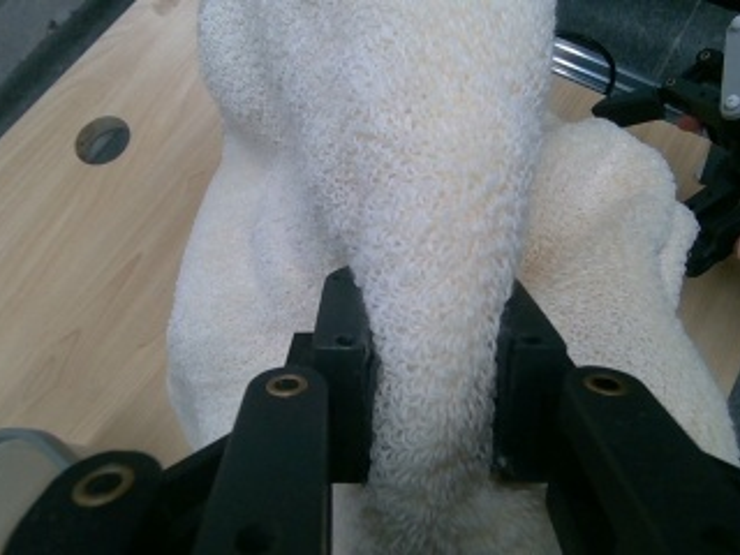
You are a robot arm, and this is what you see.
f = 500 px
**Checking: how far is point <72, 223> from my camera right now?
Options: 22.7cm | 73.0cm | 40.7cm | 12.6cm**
40.7cm

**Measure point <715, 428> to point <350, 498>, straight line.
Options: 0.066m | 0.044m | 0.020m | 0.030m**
0.066m

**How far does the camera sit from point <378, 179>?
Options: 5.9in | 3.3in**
3.3in

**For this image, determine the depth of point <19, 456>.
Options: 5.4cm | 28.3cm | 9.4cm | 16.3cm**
28.3cm

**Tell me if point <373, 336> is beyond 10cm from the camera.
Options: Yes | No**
No

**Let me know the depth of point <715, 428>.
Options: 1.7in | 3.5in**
3.5in

